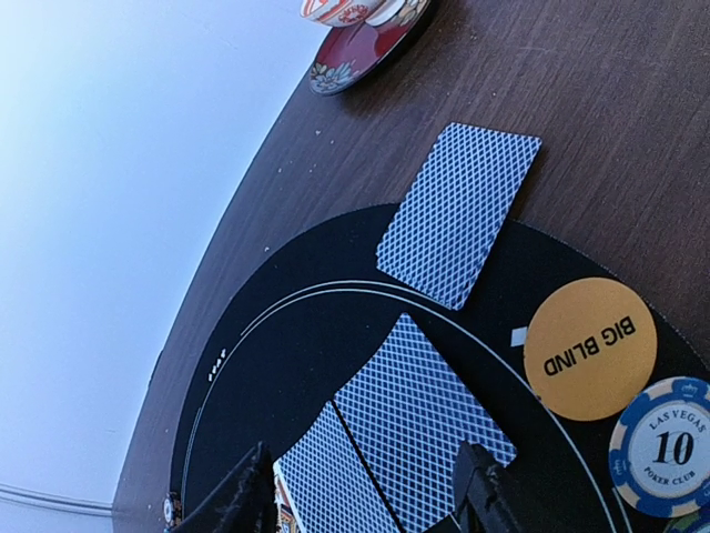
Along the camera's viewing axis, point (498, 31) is 0.194 m out.
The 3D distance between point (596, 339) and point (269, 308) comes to 0.228 m.
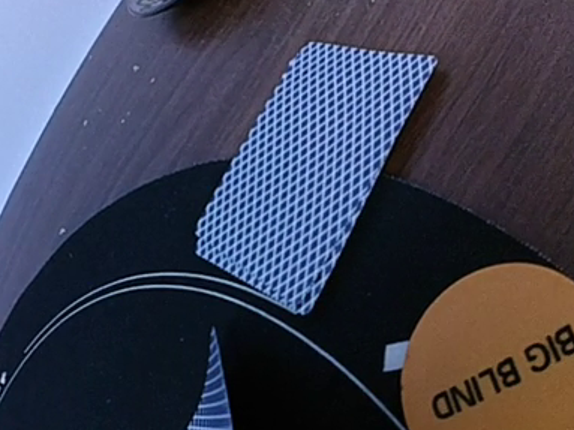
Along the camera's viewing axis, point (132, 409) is 0.176 m out.
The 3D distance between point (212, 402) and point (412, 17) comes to 0.143 m.
